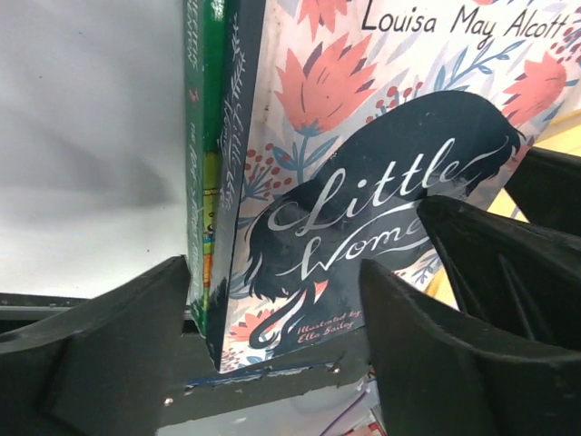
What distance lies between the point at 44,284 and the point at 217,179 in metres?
0.10

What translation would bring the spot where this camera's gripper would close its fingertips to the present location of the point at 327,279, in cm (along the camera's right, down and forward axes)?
(2.3, 1.0, 3.4)

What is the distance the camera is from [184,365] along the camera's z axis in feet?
0.92

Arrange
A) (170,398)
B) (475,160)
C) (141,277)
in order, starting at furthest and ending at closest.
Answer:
(170,398), (475,160), (141,277)

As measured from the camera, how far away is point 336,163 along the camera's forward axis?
0.13 m

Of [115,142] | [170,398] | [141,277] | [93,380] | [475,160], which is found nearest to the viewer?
[93,380]

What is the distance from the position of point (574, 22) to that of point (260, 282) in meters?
0.14

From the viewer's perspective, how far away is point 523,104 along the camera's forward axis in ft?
0.47

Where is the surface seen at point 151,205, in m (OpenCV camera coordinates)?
(-0.059, -0.005, 0.165)

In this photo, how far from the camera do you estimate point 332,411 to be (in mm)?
667

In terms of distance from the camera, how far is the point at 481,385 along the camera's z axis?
0.179ft

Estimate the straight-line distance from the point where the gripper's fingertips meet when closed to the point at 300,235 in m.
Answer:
0.01

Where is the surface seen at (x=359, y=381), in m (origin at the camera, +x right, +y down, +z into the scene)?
(0.106, 0.250, 0.599)

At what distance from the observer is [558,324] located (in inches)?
5.27

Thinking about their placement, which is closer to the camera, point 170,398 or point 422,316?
point 422,316

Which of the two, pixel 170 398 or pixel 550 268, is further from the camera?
pixel 170 398

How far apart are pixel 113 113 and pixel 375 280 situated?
10.0 centimetres

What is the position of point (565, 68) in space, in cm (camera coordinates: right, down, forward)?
(9.6, -5.2, 13.8)

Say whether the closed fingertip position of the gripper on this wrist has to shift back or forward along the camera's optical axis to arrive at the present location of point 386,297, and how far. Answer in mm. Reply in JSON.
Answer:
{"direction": "back", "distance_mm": 44}

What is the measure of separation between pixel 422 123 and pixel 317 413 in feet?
1.96

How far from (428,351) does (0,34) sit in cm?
12.8

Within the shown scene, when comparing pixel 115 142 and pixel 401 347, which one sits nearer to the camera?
pixel 401 347

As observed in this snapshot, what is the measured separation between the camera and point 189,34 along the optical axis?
11.7 cm

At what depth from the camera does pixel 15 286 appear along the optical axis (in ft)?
0.53

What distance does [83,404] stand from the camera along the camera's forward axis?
0.07 meters

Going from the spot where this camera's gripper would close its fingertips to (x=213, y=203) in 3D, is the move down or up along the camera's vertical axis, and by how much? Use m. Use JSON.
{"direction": "up", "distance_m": 0.023}

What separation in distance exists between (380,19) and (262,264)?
0.09m
